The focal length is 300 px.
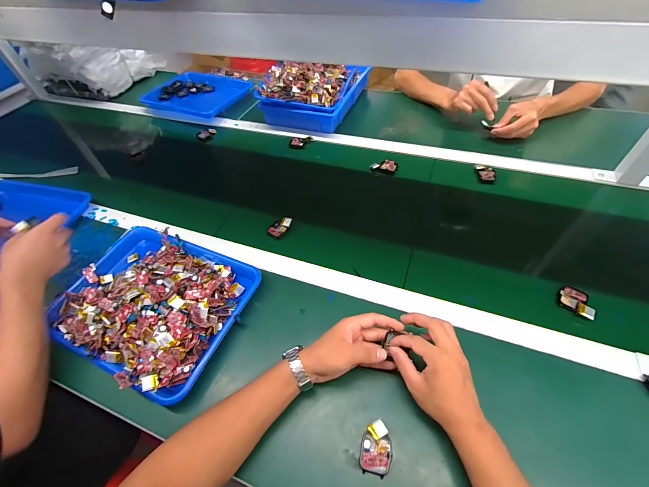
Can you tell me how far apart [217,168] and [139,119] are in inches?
19.37

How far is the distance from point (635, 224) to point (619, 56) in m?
0.627

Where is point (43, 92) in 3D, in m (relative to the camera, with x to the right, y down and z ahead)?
(-1.044, -0.559, 1.125)

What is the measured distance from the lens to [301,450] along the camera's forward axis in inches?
15.59

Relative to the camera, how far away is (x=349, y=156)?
0.953m

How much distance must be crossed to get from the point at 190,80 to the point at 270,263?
774 mm

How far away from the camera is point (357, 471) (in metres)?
0.381

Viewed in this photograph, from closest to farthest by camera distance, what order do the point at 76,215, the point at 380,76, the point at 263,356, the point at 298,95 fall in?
the point at 263,356 → the point at 76,215 → the point at 298,95 → the point at 380,76

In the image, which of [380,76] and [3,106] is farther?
[380,76]

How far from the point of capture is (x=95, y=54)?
100.8 cm

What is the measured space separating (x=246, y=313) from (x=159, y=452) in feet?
0.709

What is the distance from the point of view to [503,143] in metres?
0.776

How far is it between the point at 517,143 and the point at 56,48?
1.366 metres

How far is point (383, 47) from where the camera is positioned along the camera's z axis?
0.264 meters

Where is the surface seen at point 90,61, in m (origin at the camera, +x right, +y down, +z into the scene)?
(-0.772, -0.600, 0.997)

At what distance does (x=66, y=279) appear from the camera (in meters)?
0.595

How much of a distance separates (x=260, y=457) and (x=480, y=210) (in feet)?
3.179

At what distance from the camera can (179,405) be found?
44.3cm

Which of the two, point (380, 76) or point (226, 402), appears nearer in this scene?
point (226, 402)

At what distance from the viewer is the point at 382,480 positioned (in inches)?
14.68

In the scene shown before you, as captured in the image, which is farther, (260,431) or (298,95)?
(298,95)

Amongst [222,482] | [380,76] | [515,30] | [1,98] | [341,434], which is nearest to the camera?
[515,30]

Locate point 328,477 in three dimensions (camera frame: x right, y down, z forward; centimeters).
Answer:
(0.5, 29.3, 37.9)
